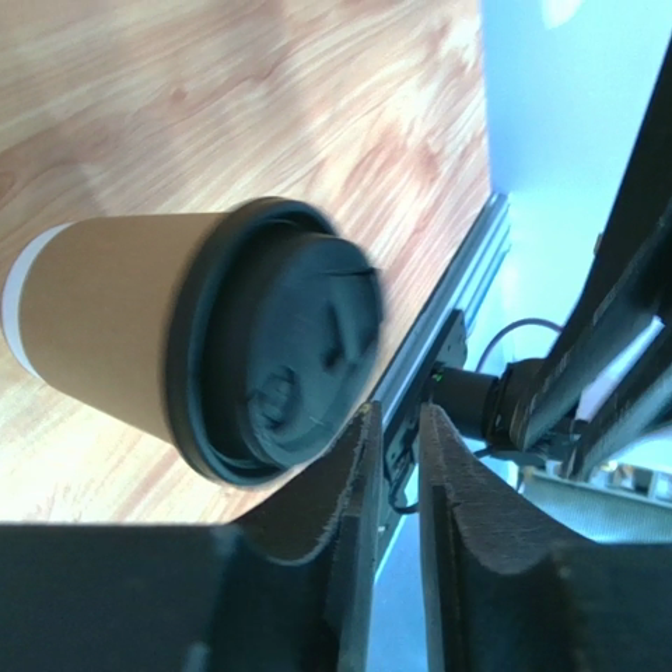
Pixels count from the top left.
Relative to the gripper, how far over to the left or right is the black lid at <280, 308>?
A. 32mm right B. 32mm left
B
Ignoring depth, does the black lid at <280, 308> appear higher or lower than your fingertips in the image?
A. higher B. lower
A
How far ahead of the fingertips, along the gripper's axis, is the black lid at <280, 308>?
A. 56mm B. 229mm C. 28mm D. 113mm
C
